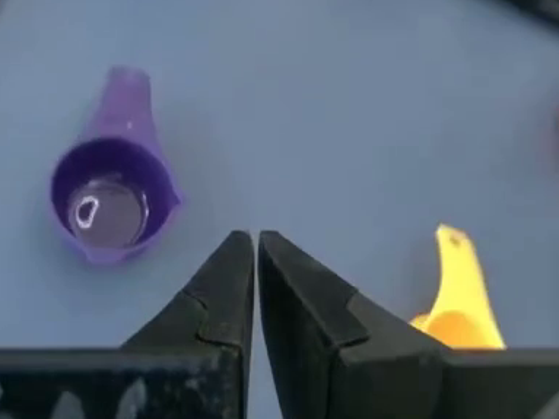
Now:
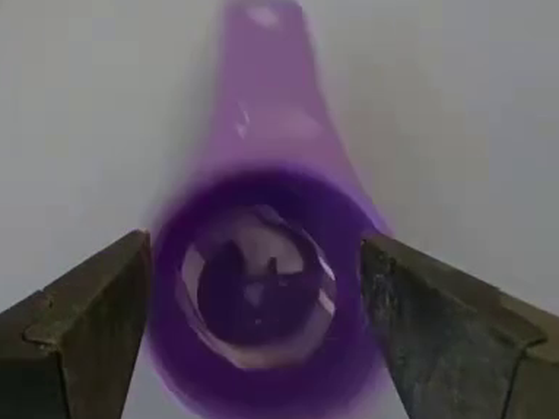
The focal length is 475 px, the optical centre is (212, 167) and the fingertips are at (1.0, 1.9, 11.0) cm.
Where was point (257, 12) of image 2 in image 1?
[127, 77]
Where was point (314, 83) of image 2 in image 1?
[151, 117]
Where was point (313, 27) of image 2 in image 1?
[154, 92]
